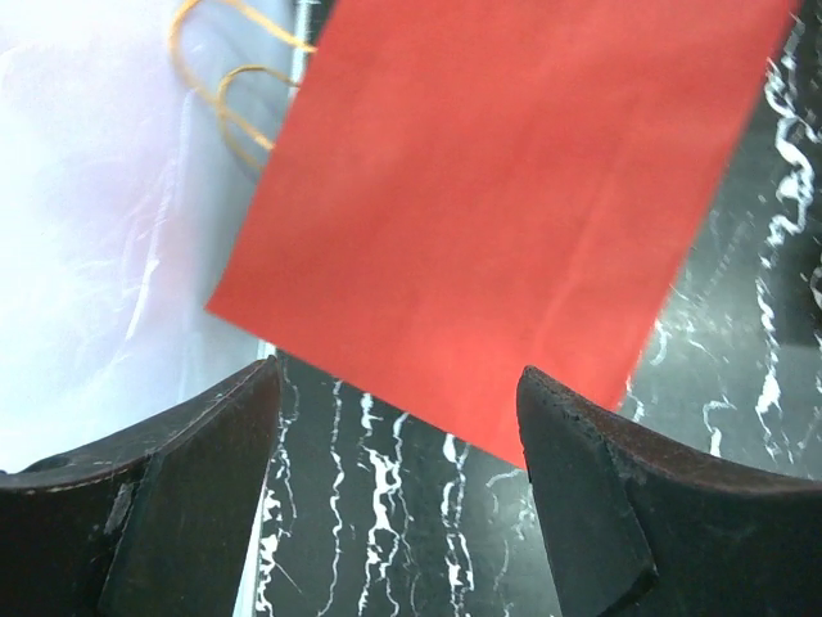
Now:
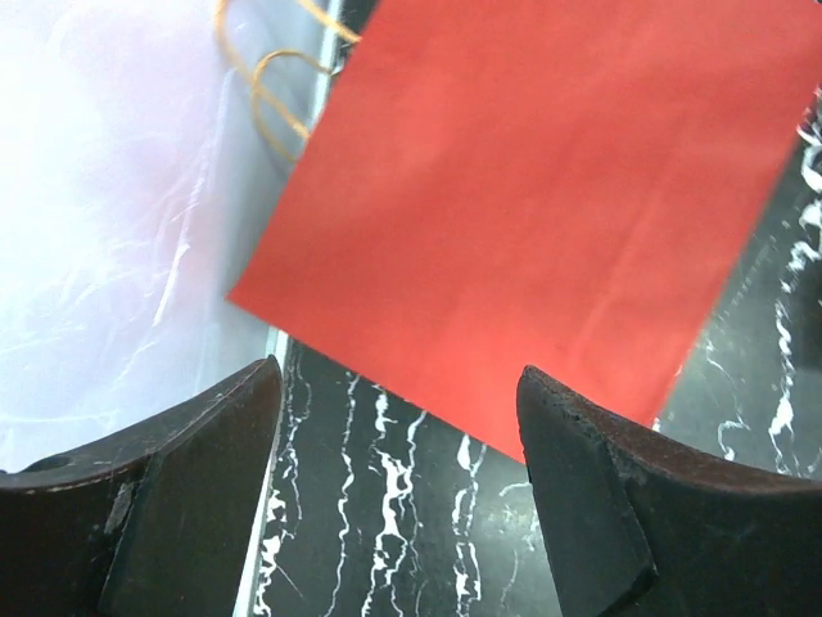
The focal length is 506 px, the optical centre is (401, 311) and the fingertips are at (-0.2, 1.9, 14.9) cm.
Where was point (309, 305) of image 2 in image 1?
[284, 310]
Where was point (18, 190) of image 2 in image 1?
out of view
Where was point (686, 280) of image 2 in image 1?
[644, 263]
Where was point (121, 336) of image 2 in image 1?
[92, 350]
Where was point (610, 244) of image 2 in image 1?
[568, 232]
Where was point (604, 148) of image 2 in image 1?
[557, 137]
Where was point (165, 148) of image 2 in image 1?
[125, 170]
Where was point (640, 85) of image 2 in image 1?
[590, 72]
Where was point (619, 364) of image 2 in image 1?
[582, 350]
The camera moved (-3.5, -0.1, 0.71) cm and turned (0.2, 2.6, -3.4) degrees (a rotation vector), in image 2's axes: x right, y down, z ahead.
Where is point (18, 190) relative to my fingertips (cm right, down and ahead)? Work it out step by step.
Match in image 1: out of view, so can't triangulate
Estimated depth ≈ 17.5 cm
Right of the camera ≈ -13.5 cm
Down from the camera ≈ -4.3 cm
From the fingertips = (right, down, depth) - fingertips = (-13.5, -4.3, 17.5) - (-0.2, 1.9, 14.9) = (-13.3, -6.2, 2.6) cm
Between the fingers? no
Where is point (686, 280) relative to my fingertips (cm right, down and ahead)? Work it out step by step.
Match in image 1: (644, 263)
Lens distortion: small
Corrected for the turn = (644, 263) rotated by (-0.2, -2.6, 3.4) degrees = (619, 279)
Shift in x = 619 - 686 = -67 px
Pixels from centre = 619 - 401 = 218 px
Depth = (focal length × move right - pixels from centre × move ahead) / shift = (506 × (-3.5) - 218 × 0.71) / (-67) = (-1771 - 154.78) / (-67) = -1925.78 / (-67) = 28.7 cm
Right of the camera ≈ 16.4 cm
Down from the camera ≈ -1.8 cm
From the fingertips = (right, down, depth) - fingertips = (16.4, -1.8, 28.7) - (-0.2, 1.9, 14.9) = (16.6, -3.7, 13.8) cm
Between the fingers? no
